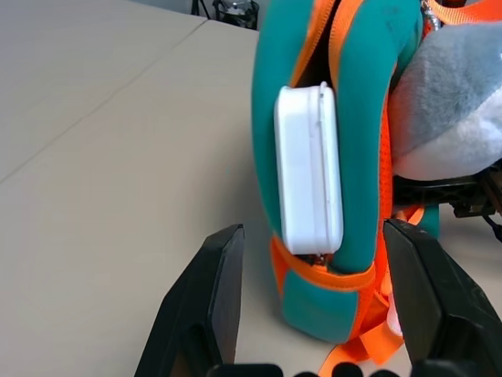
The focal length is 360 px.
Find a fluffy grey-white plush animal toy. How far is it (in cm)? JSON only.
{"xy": [475, 89], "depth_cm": 15.0}
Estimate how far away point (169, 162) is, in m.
0.416
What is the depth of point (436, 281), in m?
0.092
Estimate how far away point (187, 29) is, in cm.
63.8
